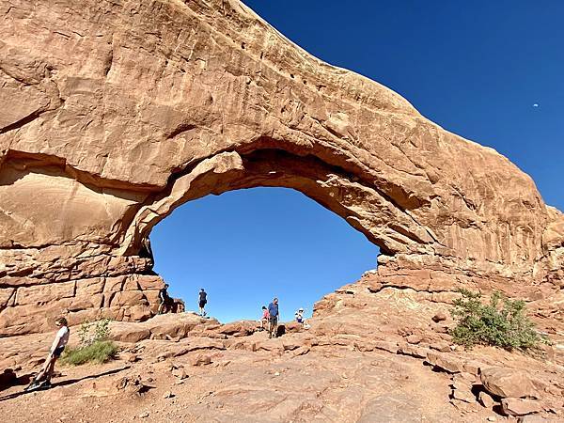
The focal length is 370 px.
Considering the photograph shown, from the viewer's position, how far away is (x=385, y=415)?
6781mm

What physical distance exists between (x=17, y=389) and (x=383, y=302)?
53.4ft

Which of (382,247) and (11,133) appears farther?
(382,247)

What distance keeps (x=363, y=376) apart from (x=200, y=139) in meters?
11.4

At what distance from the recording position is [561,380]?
34.9 feet

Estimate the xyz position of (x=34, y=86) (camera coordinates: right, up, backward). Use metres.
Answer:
(-8.38, 4.25, -12.48)

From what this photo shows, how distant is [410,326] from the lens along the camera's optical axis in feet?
52.5

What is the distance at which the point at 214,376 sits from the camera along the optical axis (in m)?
8.83

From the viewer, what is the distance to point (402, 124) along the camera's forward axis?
2205cm

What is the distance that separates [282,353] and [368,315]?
7375 mm

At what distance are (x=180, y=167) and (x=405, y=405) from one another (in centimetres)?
1199

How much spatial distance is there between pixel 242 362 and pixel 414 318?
10881mm

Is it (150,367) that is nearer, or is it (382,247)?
(150,367)

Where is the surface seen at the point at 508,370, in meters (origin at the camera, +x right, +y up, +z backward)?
(4.83, -3.40, -7.87)

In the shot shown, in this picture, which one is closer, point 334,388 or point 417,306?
point 334,388

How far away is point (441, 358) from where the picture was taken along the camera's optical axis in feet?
33.2

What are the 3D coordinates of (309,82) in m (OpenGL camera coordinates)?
(1.49, 6.94, -19.81)

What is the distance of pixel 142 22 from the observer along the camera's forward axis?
48.3 feet

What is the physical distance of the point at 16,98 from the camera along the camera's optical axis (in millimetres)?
12188

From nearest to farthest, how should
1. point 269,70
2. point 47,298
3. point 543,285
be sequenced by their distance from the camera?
point 47,298 < point 269,70 < point 543,285

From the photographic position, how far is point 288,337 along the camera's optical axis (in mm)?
13336

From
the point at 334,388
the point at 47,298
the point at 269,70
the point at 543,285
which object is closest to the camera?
the point at 334,388

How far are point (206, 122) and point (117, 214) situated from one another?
538 cm
